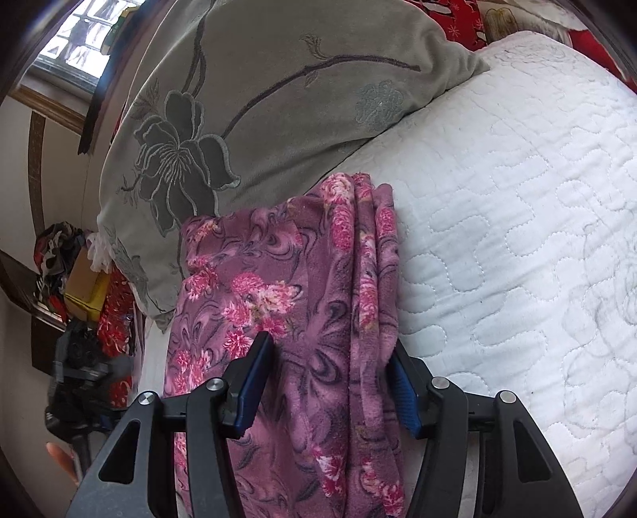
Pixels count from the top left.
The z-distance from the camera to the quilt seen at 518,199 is 9.3 centimeters.
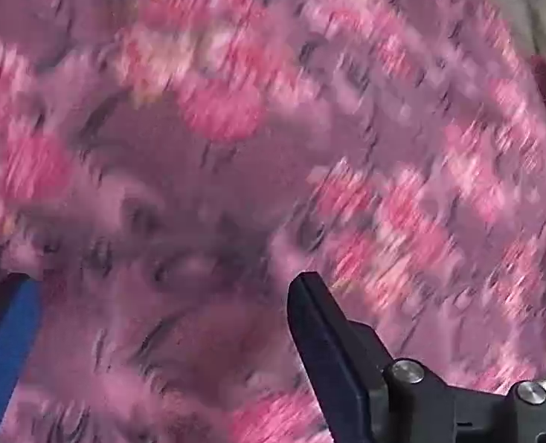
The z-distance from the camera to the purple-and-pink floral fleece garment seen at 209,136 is 13.3 centimeters.
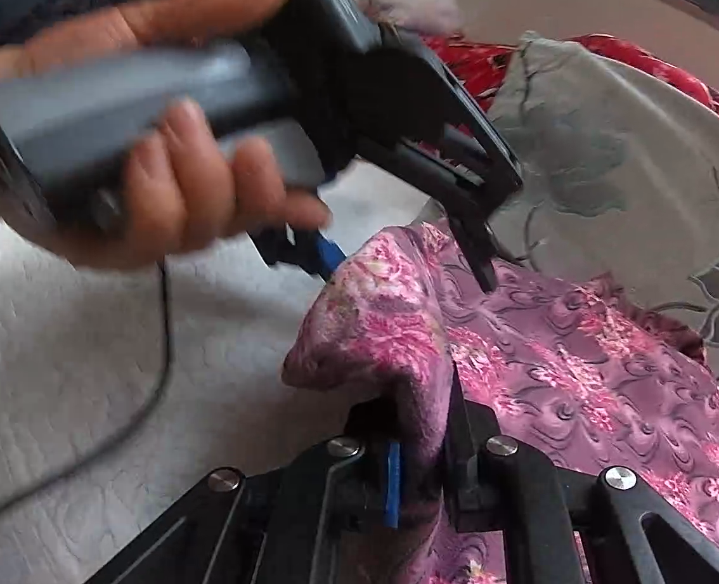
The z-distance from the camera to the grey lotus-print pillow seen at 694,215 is 24.0 centimeters.
